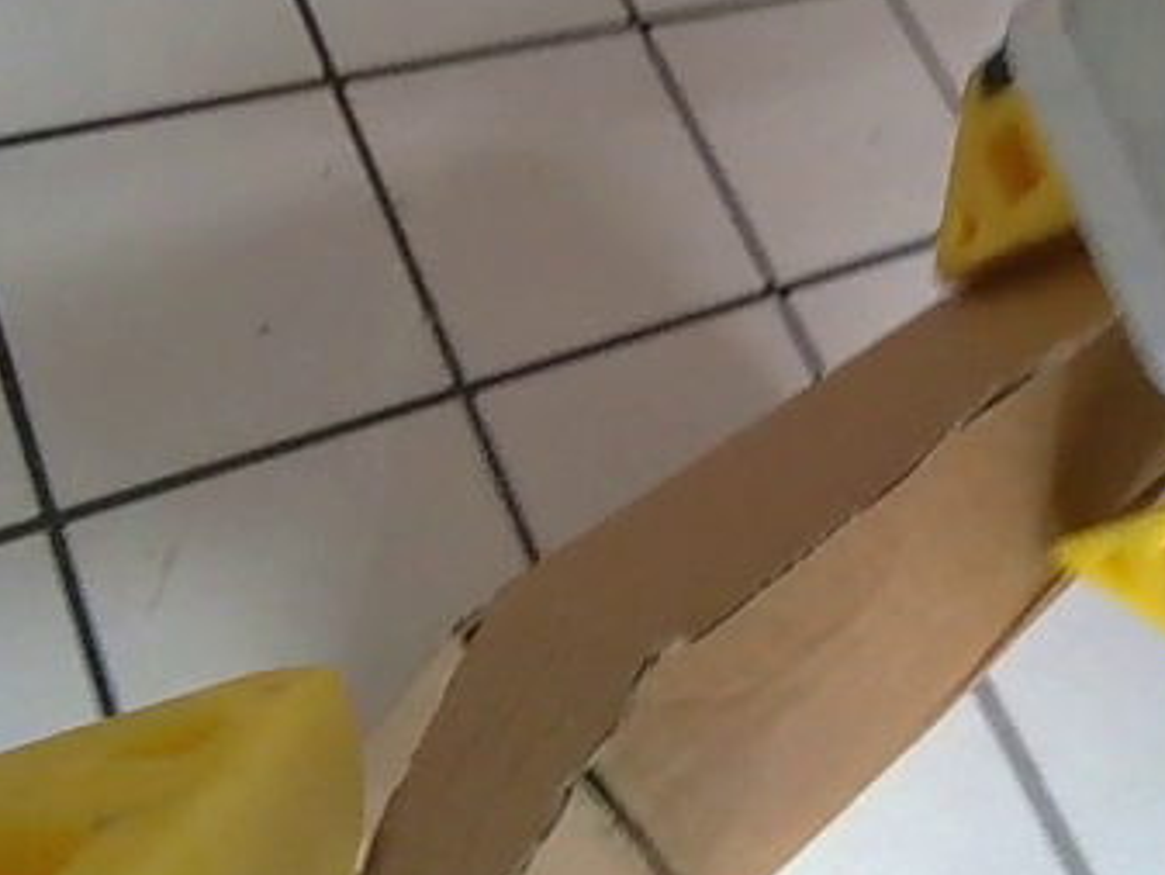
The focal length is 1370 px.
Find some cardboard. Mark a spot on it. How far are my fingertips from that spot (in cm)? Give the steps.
Where the fingertips would meet: pixel (785, 734), depth: about 9.4 cm
Cardboard: pixel (821, 662), depth: about 19.0 cm
Ahead = object depth - fingertip depth = 19.0 - 9.4 = 9.6 cm
Right of the fingertips: about 0.6 cm
Down from the fingertips: about 2.5 cm
Distance = sqrt(ahead^2 + right^2 + down^2) = sqrt(9.6^2 + 0.6^2 + 2.5^2) = 9.9 cm
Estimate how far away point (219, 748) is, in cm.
7.8
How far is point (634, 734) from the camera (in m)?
0.175
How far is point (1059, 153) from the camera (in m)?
0.129
